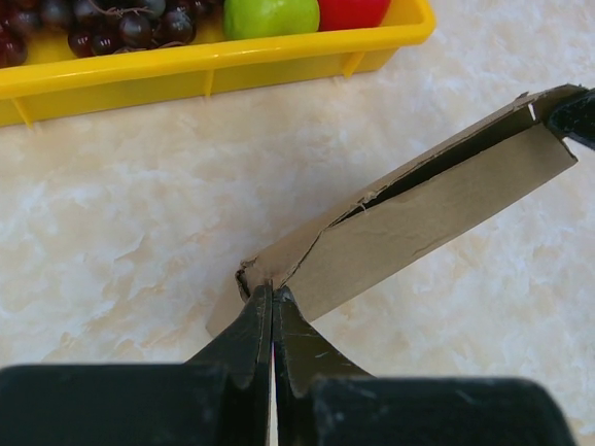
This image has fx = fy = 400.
In the photo, does the yellow tray at <58, 84> sit to the right or to the left of the fingertips?
=> left
Vertical direction only, in the image: which way is the yellow tray at <58, 84> from the cardboard box at <463, 181>, up or down?
=> up
Looking at the frame, which way is the yellow tray at <58, 84> from the green apple, up or down?
=> down
